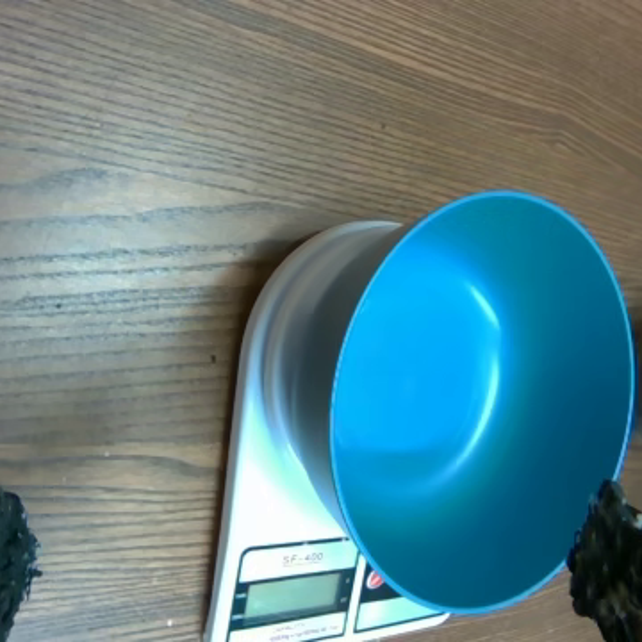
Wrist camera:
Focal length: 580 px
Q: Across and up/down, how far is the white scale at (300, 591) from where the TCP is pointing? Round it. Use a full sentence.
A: Depth aside, aligning with the white scale needs a move of 1 cm to the left and 17 cm down.
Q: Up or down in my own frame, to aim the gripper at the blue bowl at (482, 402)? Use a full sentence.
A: In the gripper's frame, the vertical direction toward the blue bowl at (482, 402) is down.
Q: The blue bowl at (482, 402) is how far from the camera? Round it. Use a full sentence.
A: In this image, the depth of the blue bowl is roughly 31 cm.
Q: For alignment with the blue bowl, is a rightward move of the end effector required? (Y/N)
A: Y
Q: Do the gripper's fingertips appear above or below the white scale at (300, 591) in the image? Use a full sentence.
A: The gripper's fingertips appear above the white scale at (300, 591) in the image.
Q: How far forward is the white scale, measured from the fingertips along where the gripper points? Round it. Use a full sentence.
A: The approach depth from the fingertips to the white scale is about 13 cm.
